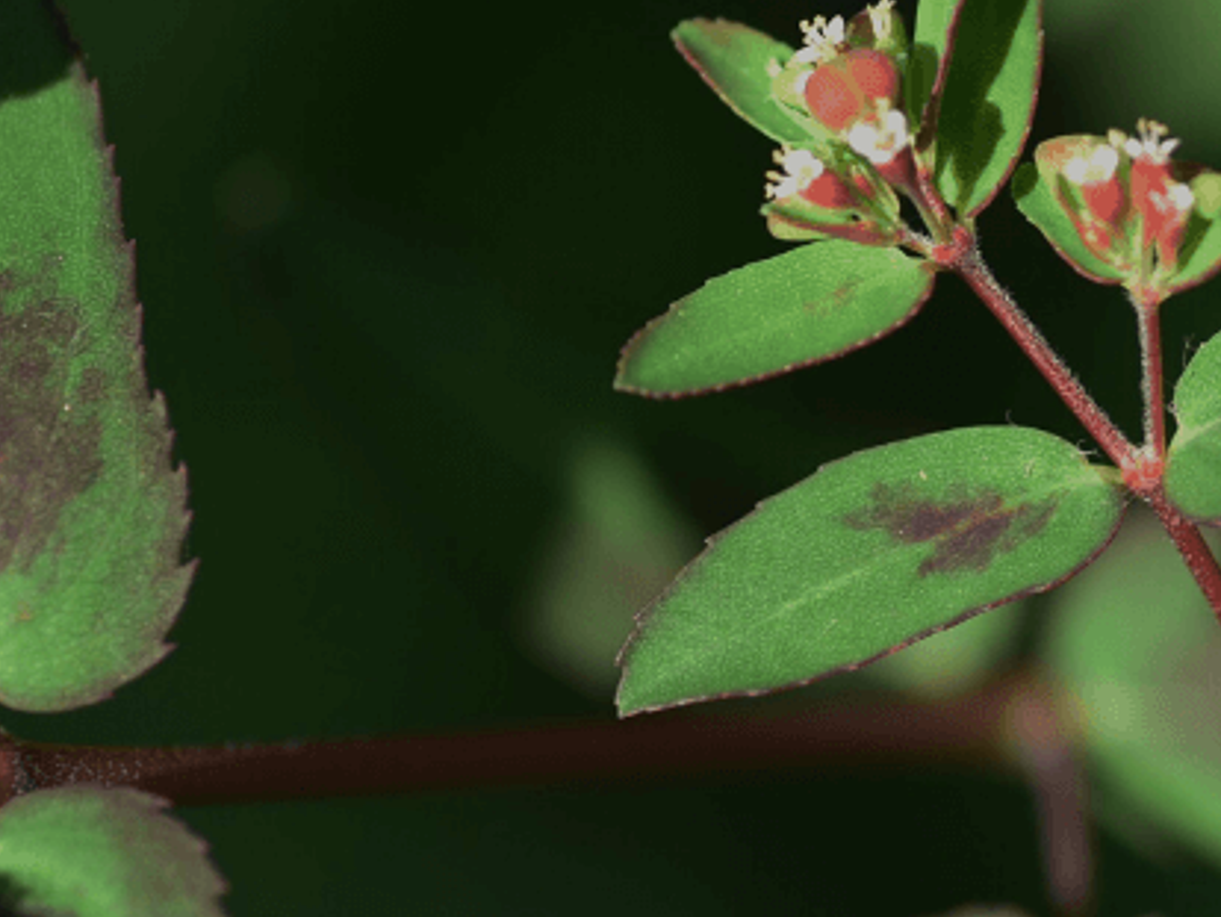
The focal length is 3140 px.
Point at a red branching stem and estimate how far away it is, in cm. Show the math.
Pixel: (544, 750)
Endpoints: (28, 776), (1007, 723)
Span in the image = sqrt((1007 - 28)^2 + (776 - 723)^2) = 980 px
Actual span: about 2.4 cm
Distance = focal length * actual span / span in the image = 3140 * 2.4 / 980 = 7.7 cm
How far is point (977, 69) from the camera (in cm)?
6.5
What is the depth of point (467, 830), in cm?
11.7
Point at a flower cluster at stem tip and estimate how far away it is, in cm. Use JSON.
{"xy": [844, 131], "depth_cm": 6.2}
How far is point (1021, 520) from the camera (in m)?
0.064
